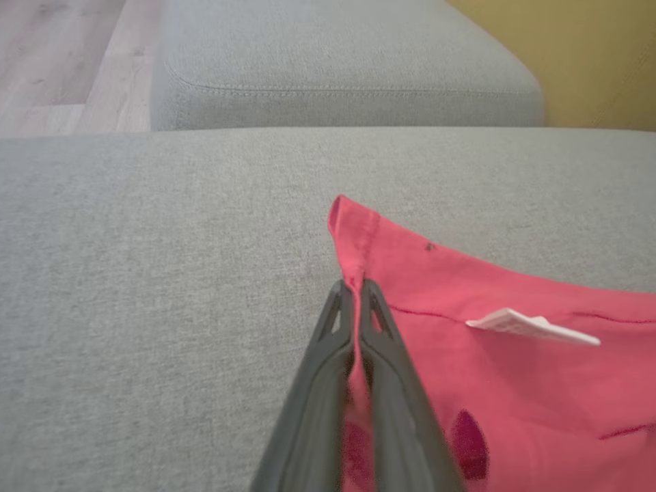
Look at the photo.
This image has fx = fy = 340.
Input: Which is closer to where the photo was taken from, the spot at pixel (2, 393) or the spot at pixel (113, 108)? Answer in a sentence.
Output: Out of the spot at pixel (2, 393) and the spot at pixel (113, 108), closest to the camera is the spot at pixel (2, 393).
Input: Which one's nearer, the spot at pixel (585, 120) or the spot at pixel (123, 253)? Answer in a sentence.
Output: Looking at the spot at pixel (585, 120) and the spot at pixel (123, 253), the camera sits closer to the spot at pixel (123, 253).
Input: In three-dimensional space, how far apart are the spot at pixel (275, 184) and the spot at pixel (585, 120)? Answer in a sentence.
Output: From the spot at pixel (275, 184) to the spot at pixel (585, 120) it is 21.6 inches.
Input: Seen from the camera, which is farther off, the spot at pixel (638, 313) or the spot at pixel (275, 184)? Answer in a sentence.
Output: As for the spot at pixel (638, 313) and the spot at pixel (275, 184), the farther away is the spot at pixel (275, 184).
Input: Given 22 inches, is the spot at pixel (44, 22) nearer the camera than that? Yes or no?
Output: no
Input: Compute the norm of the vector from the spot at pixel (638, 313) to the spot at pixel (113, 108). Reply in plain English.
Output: Straight-line distance, the spot at pixel (638, 313) to the spot at pixel (113, 108): 44.3 inches.
